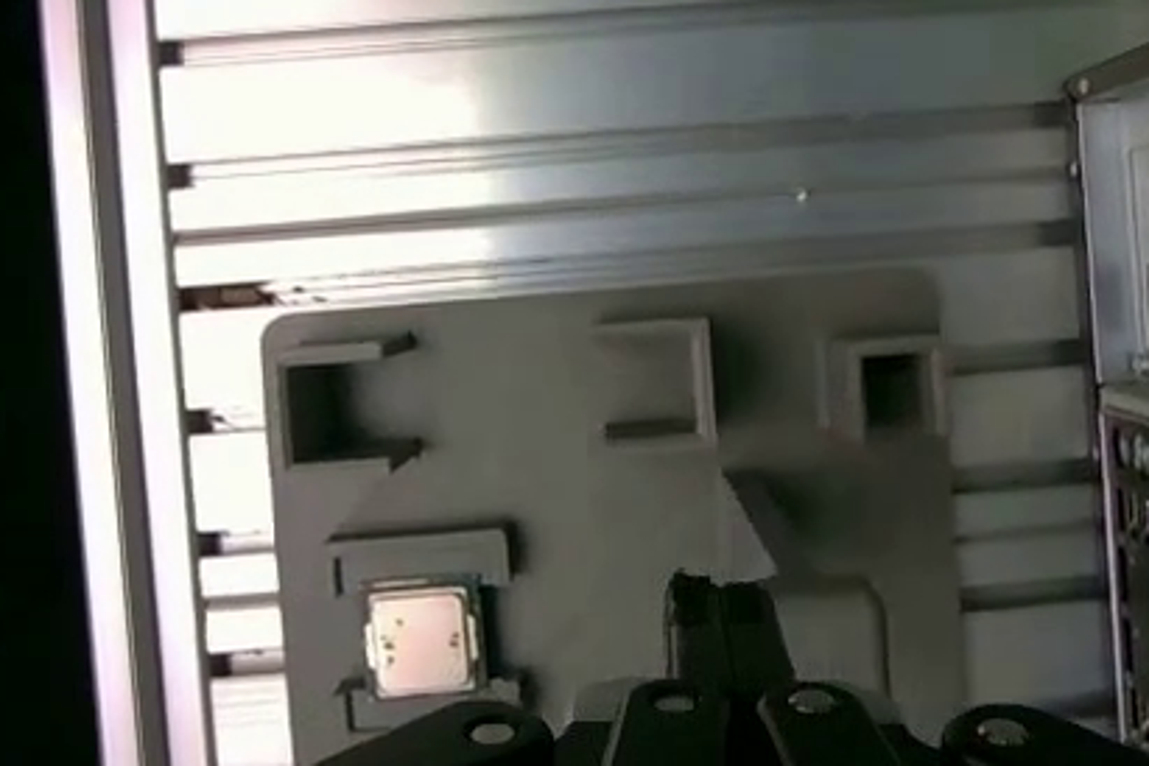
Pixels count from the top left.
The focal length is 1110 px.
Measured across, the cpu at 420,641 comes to 3.3 cm.
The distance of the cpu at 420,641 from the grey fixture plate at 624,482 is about 7.9 cm.
